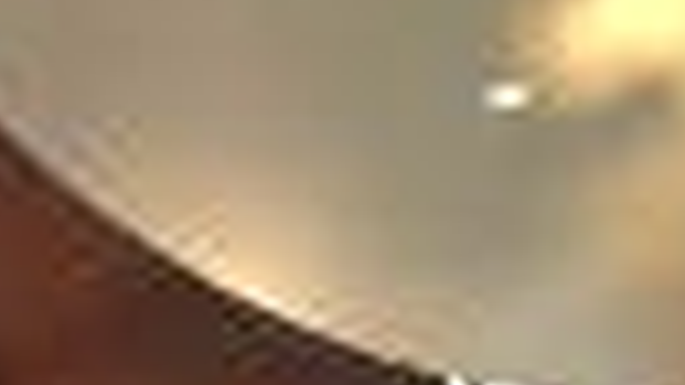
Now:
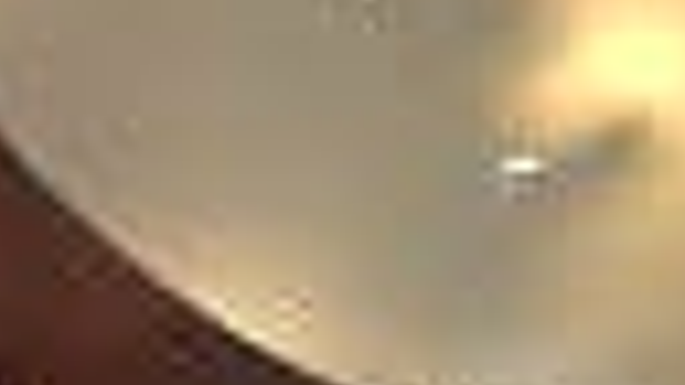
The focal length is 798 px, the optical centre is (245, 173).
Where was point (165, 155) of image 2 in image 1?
[141, 101]
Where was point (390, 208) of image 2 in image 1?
[378, 147]
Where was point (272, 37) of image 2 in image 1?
out of view
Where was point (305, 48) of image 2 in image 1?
out of view
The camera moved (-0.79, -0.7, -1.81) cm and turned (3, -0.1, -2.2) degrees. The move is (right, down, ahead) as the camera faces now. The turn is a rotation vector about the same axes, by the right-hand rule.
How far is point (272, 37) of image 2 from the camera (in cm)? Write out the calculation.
Match in image 1: out of view, so can't triangulate
Depth by eye ≈ 36.4 cm
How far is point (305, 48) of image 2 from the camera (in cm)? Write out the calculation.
Match in image 1: out of view, so can't triangulate
Depth by eye ≈ 36.1 cm
